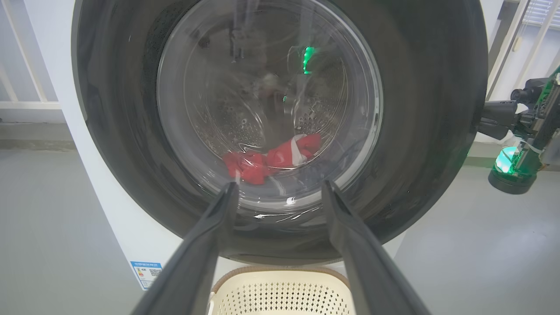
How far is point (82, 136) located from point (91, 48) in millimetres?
144

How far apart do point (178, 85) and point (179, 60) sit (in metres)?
0.04

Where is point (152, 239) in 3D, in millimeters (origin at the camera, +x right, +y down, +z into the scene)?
(-257, 141, 423)

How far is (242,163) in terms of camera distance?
16.27 inches

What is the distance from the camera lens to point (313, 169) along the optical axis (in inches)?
15.77

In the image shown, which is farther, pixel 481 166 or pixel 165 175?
pixel 481 166

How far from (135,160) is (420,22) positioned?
0.40 meters

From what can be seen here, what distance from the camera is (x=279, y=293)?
19.45 inches

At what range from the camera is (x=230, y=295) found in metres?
0.46

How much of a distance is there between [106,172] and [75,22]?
21.6 cm

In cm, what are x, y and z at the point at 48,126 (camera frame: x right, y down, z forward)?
(-144.7, -26.9, 125.6)

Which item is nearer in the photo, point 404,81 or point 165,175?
point 404,81

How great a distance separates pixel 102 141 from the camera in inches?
10.63

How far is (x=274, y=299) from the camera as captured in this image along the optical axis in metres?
0.50

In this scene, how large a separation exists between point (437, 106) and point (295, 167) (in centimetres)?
24.3

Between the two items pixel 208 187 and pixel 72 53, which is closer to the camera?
pixel 72 53

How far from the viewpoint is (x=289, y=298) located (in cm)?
50.2

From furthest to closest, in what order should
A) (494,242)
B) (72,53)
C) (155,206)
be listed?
1. (494,242)
2. (155,206)
3. (72,53)

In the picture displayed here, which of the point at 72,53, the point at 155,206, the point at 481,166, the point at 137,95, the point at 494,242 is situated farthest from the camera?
the point at 481,166

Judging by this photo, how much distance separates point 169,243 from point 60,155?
1266mm

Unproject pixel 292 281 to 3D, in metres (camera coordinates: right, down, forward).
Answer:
(0.028, 0.253, 0.479)

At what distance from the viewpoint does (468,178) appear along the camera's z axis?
115.8 centimetres

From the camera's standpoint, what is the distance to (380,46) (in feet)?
0.82
